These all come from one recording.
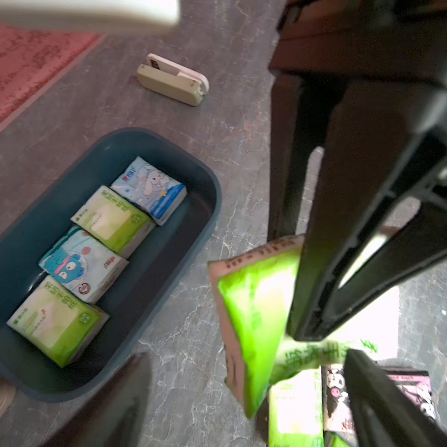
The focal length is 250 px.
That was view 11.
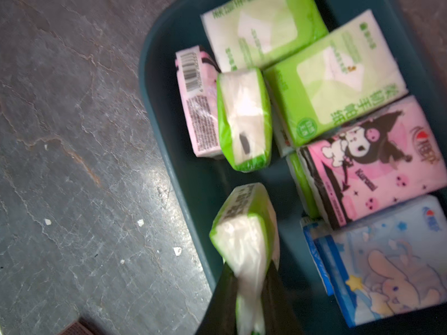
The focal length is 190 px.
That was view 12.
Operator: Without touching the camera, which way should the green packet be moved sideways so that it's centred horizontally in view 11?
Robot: Right
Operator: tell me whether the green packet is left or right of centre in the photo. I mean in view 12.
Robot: Right
